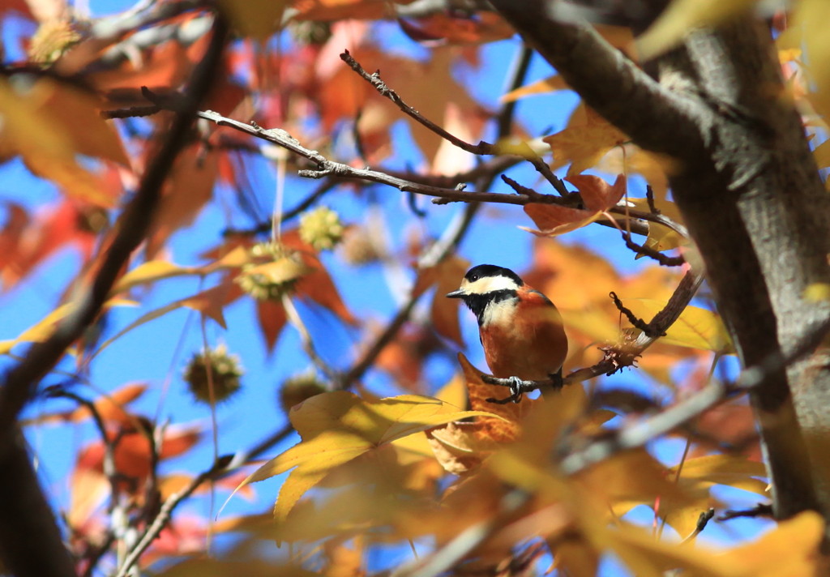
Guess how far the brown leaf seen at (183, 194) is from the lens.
72.4 cm

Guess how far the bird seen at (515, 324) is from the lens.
66.8 cm

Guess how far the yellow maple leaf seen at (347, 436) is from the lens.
47.5 cm

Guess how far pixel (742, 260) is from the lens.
45.3 cm

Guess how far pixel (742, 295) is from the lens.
44.8 cm

